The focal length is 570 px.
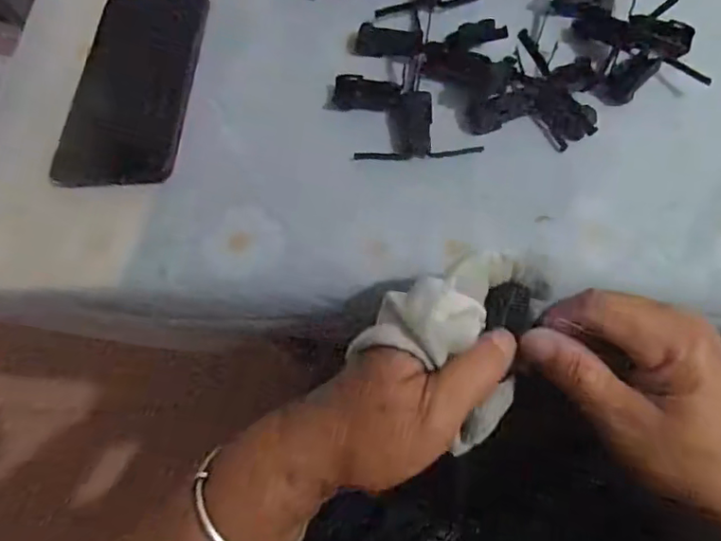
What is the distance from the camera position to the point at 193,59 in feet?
1.372

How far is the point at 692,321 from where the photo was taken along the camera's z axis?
0.228 meters

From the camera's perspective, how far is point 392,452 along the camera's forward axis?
0.767 feet

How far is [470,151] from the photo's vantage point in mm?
367

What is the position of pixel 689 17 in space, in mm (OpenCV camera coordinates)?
(248, -190, 380)

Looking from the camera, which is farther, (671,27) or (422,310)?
(671,27)

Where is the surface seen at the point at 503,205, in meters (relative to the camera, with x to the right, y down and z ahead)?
(0.091, -0.042, 0.349)

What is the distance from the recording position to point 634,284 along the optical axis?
1.032ft

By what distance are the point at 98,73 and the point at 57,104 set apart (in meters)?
0.035

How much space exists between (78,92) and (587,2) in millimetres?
370

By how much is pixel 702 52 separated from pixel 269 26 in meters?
0.318

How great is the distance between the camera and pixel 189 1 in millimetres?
441

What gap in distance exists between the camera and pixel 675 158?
13.36 inches

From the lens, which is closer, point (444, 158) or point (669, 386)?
point (669, 386)

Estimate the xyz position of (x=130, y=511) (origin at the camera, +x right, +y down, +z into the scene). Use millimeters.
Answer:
(-102, 108, 292)

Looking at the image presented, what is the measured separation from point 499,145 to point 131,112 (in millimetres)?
252

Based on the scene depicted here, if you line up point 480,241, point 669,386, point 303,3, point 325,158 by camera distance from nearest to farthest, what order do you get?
point 669,386 < point 480,241 < point 325,158 < point 303,3

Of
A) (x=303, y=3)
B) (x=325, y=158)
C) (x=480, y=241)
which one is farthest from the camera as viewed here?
(x=303, y=3)

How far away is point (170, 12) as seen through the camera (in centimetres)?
43.9

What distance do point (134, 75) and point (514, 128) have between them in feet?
0.888

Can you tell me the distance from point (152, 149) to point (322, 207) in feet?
0.413

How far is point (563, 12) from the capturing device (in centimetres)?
39.4

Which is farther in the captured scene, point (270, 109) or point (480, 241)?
point (270, 109)
